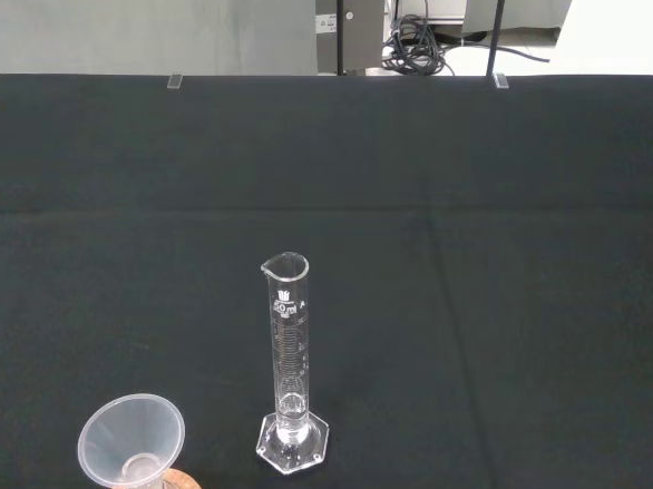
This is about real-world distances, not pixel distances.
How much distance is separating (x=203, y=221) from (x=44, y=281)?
7.00 inches

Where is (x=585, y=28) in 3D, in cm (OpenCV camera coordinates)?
(48.1, -40.2, 126.8)

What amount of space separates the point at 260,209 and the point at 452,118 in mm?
333

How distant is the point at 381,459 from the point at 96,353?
277 millimetres

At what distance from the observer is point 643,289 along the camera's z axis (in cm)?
70.6

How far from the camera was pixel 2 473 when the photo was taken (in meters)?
0.540

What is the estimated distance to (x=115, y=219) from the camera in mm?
778

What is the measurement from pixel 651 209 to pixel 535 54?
77.92 inches

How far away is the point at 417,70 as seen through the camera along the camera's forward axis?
262.1 cm

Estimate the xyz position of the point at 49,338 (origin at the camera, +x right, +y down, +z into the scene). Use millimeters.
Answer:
(-259, 88, 646)

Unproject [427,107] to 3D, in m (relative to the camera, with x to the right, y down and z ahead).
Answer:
(0.146, -0.199, 0.982)

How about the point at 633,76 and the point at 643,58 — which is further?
the point at 643,58

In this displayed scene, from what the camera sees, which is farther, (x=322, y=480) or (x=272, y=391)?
(x=272, y=391)

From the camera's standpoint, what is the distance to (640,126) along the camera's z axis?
948mm

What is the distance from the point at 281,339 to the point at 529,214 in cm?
43.7

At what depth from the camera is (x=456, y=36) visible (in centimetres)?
274.2

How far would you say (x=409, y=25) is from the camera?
2.722m

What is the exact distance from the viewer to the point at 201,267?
0.720 metres

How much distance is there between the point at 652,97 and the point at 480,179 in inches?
14.13

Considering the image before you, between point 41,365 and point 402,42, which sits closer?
point 41,365

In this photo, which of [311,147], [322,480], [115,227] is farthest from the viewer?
[311,147]

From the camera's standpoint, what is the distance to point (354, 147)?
89.8 centimetres

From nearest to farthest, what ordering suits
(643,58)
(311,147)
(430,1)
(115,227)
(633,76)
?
1. (115,227)
2. (311,147)
3. (633,76)
4. (643,58)
5. (430,1)
